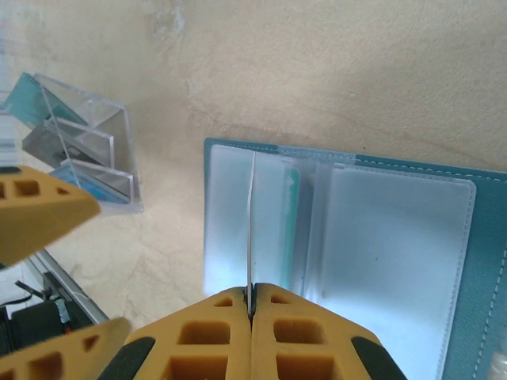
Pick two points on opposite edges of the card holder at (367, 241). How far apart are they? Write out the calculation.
Real span ~ 13.5 cm
Edge pixels: (205, 235), (459, 283)
Span in the image = sqrt((459 - 205)**2 + (283 - 235)**2) = 258 px
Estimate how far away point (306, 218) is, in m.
0.15
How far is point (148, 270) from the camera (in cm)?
28.5
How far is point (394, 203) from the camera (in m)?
0.12
